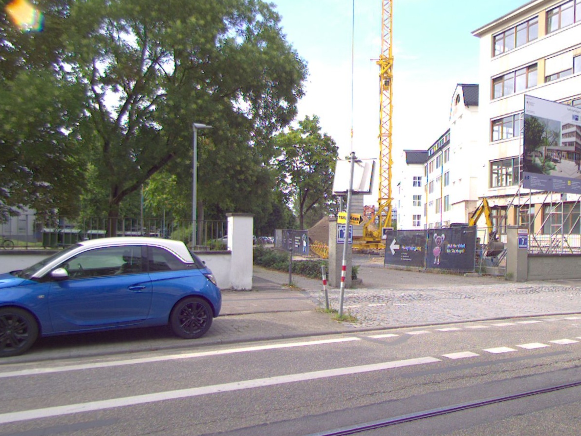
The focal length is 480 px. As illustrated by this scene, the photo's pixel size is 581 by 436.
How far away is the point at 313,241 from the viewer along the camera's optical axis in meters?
43.7

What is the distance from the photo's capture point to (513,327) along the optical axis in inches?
309

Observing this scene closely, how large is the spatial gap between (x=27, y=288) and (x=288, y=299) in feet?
18.0

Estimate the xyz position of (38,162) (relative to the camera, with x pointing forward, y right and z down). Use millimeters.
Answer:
(17058, -8284, -1738)

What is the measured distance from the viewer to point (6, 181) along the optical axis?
20.1 meters

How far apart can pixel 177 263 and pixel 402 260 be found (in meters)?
17.3

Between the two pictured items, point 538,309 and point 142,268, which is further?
point 538,309

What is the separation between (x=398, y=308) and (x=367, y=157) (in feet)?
10.7

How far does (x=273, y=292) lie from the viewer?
38.3 feet

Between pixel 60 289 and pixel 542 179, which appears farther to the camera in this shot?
pixel 542 179

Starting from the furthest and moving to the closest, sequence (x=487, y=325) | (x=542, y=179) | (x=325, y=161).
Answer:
(x=325, y=161) > (x=542, y=179) > (x=487, y=325)

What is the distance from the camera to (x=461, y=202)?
57.4 m

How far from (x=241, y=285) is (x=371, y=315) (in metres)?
4.39

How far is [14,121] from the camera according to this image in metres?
16.0

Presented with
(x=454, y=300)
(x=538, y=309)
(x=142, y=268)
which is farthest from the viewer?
(x=454, y=300)

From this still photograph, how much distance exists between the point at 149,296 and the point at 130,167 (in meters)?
12.1

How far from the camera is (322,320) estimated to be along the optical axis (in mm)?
8736

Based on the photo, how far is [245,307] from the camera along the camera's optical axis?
971cm

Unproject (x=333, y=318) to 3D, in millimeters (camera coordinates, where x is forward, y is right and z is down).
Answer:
(8779, 809, 1794)

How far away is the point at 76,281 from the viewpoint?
6.89m

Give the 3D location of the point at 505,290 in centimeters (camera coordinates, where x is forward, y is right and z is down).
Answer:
(1352, 635, 205)

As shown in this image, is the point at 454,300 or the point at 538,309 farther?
the point at 454,300

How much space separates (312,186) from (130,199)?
22641 millimetres
